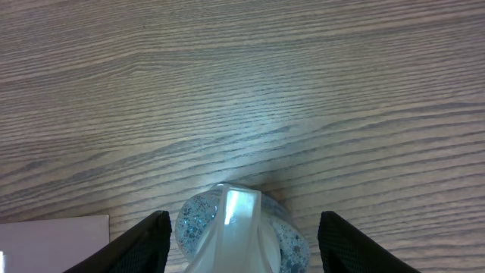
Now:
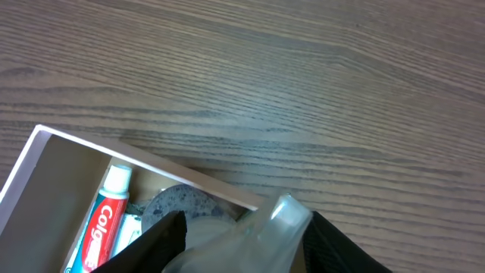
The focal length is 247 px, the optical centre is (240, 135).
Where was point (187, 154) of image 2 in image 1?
[27, 207]
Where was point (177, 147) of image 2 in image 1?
[16, 204]
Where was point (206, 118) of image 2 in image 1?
[34, 169]
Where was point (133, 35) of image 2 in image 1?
out of view
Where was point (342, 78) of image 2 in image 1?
[143, 83]
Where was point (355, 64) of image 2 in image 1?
[152, 64]
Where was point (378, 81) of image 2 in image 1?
[179, 71]
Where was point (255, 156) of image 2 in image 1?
[85, 187]
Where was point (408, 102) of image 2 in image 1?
[214, 79]
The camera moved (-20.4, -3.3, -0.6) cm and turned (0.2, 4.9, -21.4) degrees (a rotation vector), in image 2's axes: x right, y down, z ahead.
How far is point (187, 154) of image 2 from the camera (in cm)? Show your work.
Match in image 1: (27, 207)
Lens distortion: small
Corrected for the turn = (27, 207) rotated by (-0.2, -4.9, 21.4) degrees = (-26, 120)
Shift in x = -26 - 187 = -213 px
Pixels from centre = -26 - 240 = -266 px
Depth = (focal length · move right - pixels from centre · move ahead) / shift = (247 · (-20.4) - (-266) · (-0.6)) / (-213) = (-5038.8 - 159.6) / (-213) = -5198.4 / (-213) = 24.4 cm
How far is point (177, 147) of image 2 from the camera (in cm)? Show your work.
Match in image 1: (16, 204)
Lens distortion: small
Corrected for the turn = (16, 204) rotated by (-0.2, -4.9, 21.4) degrees = (-37, 113)
Shift in x = -37 - 177 = -214 px
Pixels from centre = -37 - 240 = -277 px
Depth = (focal length · move right - pixels from centre · move ahead) / shift = (247 · (-20.4) - (-277) · (-0.6)) / (-214) = (-5038.8 - 166.2) / (-214) = -5205 / (-214) = 24.3 cm
